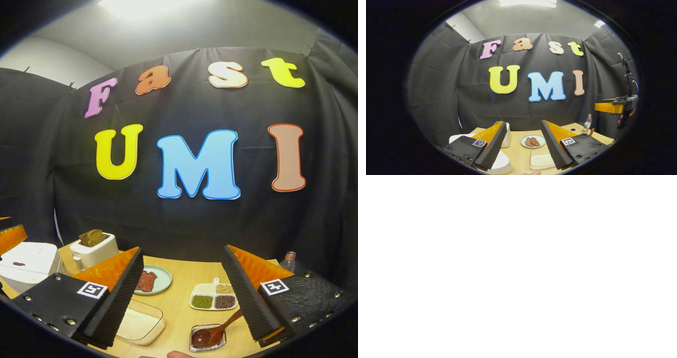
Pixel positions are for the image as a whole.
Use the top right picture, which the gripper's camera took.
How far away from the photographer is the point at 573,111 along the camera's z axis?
0.698 m

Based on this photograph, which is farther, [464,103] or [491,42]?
[491,42]

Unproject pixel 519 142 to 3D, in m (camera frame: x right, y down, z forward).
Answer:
(-0.026, 0.530, 0.528)

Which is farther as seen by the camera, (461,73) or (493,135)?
(461,73)

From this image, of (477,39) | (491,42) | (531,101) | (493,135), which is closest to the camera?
(493,135)

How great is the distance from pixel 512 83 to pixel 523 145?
659 millimetres

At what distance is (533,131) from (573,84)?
2.371 feet

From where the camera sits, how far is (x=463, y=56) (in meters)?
0.826

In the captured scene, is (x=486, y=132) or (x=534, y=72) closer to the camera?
(x=486, y=132)

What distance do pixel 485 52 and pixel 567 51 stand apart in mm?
1057

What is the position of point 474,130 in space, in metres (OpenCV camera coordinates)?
(-0.550, 0.548, 0.664)

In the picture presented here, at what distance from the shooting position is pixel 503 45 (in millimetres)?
865

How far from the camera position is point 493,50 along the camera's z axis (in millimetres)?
859

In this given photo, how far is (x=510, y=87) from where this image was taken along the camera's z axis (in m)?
0.775

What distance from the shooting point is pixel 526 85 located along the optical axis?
76.7 cm

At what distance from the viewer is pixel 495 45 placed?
864mm

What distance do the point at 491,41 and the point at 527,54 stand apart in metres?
0.621

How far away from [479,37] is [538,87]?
2.455 meters

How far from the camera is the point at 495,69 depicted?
81.3cm

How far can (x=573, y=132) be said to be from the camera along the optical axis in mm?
518

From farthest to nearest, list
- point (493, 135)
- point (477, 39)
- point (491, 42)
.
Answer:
1. point (477, 39)
2. point (491, 42)
3. point (493, 135)

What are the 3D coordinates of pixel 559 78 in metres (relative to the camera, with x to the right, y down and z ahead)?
(0.388, -0.121, 0.728)

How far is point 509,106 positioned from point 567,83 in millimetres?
663
